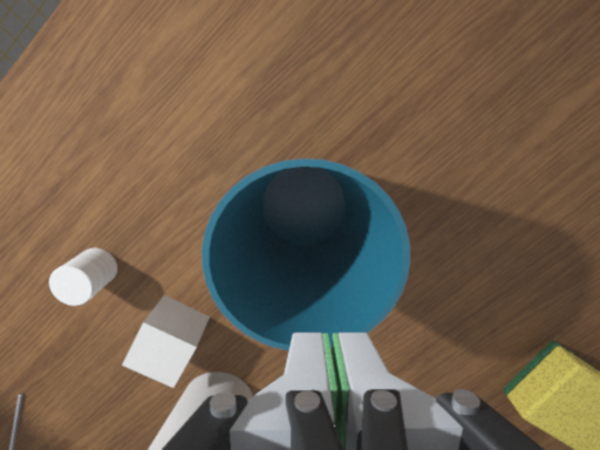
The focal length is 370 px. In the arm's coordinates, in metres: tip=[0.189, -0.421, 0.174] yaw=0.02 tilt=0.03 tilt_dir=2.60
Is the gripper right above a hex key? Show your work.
Hex key: pixel (15, 421)
Spot straight below the gripper: (311, 207)
Error right in the image ≈ -0.240 m
Error up in the image ≈ -0.186 m
Image right, in the arm's axes = (cos(yaw), sin(yaw)) = (cos(0.02), sin(0.02)) = (1.000, 0.020)
Image up, in the arm's axes = (-sin(yaw), cos(yaw)) = (-0.020, 1.000)
Move = error right × image right + error up × image up = -0.240 × (1.000, 0.020) + (-0.186) × (-0.020, 1.000) = (-0.236, -0.191) m
Target = tip + move = (0.189, -0.421) + (-0.236, -0.191) = (-0.047, -0.612) m
Distance to move = √((-0.236)² + (-0.191)²) = 0.304 m
Lined up (within 0.02 m)? 0.304 ≥ 0.02, so no
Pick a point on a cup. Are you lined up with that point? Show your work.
Cup: pixel (305, 252)
Spot straight below the gripper: (311, 207)
Error right in the image ≈ -0.004 m
Error up in the image ≈ -0.029 m
Image right, in the arm's axes = (cos(yaw), sin(yaw)) = (cos(0.02), sin(0.02)) = (1.000, 0.020)
Image up, in the arm's axes = (-sin(yaw), cos(yaw)) = (-0.020, 1.000)
Move = error right × image right + error up × image up = -0.004 × (1.000, 0.020) + (-0.029) × (-0.020, 1.000) = (-0.003, -0.029) m
Target = tip + move = (0.189, -0.421) + (-0.003, -0.029) = (0.186, -0.450) m
Distance to move = √((-0.003)² + (-0.029)²) = 0.029 m
Lined up (within 0.02 m)? 0.029 ≥ 0.02, so no
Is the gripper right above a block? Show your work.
Block: pixel (166, 341)
Spot straight below the gripper: (311, 207)
Error right in the image ≈ -0.094 m
Error up in the image ≈ -0.083 m
Image right, in the arm's axes = (cos(yaw), sin(yaw)) = (cos(0.02), sin(0.02)) = (1.000, 0.020)
Image up, in the arm's axes = (-sin(yaw), cos(yaw)) = (-0.020, 1.000)
Move = error right × image right + error up × image up = -0.094 × (1.000, 0.020) + (-0.083) × (-0.020, 1.000) = (-0.092, -0.085) m
Target = tip + move = (0.189, -0.421) + (-0.092, -0.085) = (0.097, -0.506) m
Distance to move = √((-0.092)² + (-0.085)²) = 0.125 m
Lined up (within 0.02 m)? 0.125 ≥ 0.02, so no
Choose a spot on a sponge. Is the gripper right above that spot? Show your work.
Sponge: pixel (559, 396)
Spot straight below the gripper: (311, 207)
Error right in the image ≈ 0.178 m
Error up in the image ≈ -0.131 m
Image right, in the arm's axes = (cos(yaw), sin(yaw)) = (cos(0.02), sin(0.02)) = (1.000, 0.020)
Image up, in the arm's axes = (-sin(yaw), cos(yaw)) = (-0.020, 1.000)
Move = error right × image right + error up × image up = 0.178 × (1.000, 0.020) + (-0.131) × (-0.020, 1.000) = (0.181, -0.127) m
Target = tip + move = (0.189, -0.421) + (0.181, -0.127) = (0.370, -0.548) m
Distance to move = √(0.181² + (-0.127)²) = 0.221 m
Lined up (within 0.02 m)? 0.221 ≥ 0.02, so no
